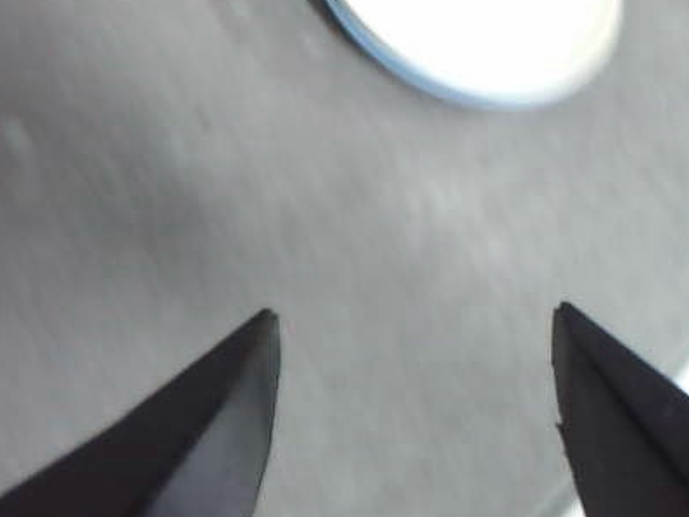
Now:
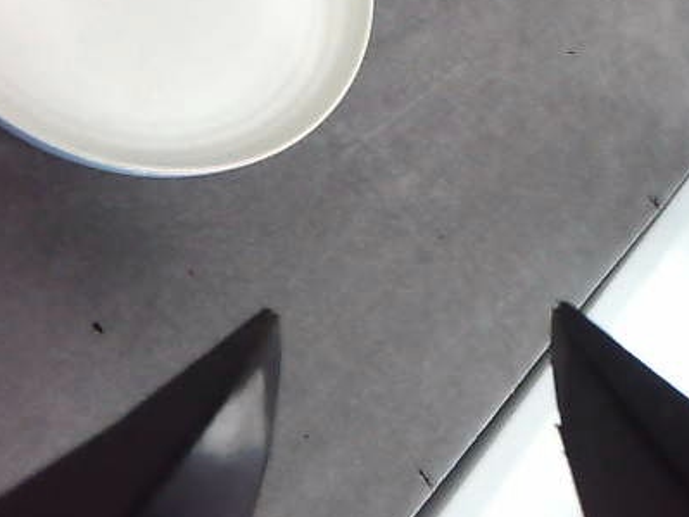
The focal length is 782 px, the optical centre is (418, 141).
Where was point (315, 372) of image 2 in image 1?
[404, 426]
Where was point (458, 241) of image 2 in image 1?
[548, 303]
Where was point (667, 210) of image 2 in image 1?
out of view
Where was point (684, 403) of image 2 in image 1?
on the gripper
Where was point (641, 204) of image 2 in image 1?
out of view
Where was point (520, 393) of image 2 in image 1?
hidden
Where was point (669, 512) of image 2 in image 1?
on the gripper
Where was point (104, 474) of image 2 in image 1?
on the gripper
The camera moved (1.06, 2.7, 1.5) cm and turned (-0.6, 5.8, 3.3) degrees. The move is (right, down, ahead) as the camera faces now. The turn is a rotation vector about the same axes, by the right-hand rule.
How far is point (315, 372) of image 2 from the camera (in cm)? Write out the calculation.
In image 1: (404, 426)
Lens distortion: small
Without the rotation = (404, 426) rotated by (0.6, -5.8, -3.3) degrees = (341, 421)
Disparity in y = 421 - 372 = 49 px
Pixels from centre = 421 - 141 = 280 px
Depth = (focal length · move down - pixels from centre · move ahead) / disparity = (782 · 2.7 - 280 · 1.5) / 49 = (2111.4 - 420) / 49 = 1691.4 / 49 = 34.5 cm
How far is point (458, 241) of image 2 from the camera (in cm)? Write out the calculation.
In image 1: (548, 303)
Lens distortion: small
Without the rotation = (548, 303) rotated by (0.6, -5.8, -3.3) degrees = (476, 287)
Disparity in y = 287 - 241 = 46 px
Pixels from centre = 287 - 141 = 146 px
Depth = (focal length · move down - pixels from centre · move ahead) / disparity = (782 · 2.7 - 146 · 1.5) / 46 = (2111.4 - 219) / 46 = 1892.4 / 46 = 41.1 cm
